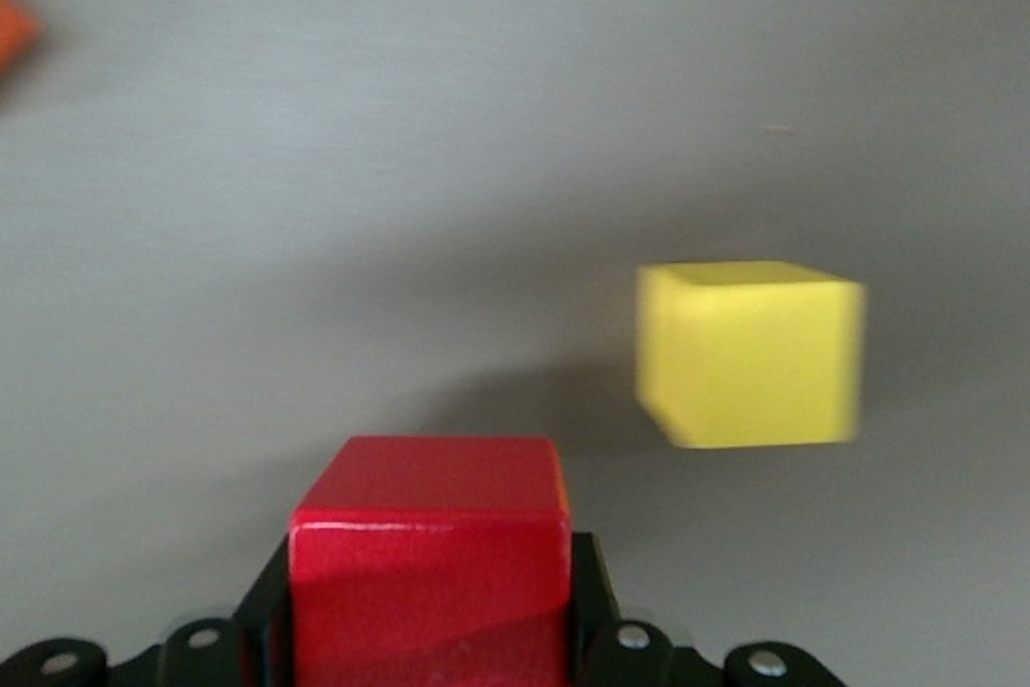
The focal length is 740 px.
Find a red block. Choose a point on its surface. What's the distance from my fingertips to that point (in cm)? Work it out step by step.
Where the fingertips would meet: pixel (438, 571), depth: about 16.4 cm
Red block: pixel (430, 542), depth: about 12.5 cm
Forward = object depth - fingertip depth = 12.5 - 16.4 = -3.9 cm
Right of the fingertips: about 0.1 cm
Down from the fingertips: about -2.0 cm
Distance = sqrt(forward^2 + right^2 + down^2) = sqrt((-3.9)^2 + 0.1^2 + (-2.0)^2) = 4.4 cm
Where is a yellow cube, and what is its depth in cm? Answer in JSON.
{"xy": [750, 343], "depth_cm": 21.1}
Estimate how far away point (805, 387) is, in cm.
21.4
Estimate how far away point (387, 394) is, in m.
0.257
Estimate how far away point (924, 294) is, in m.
0.262
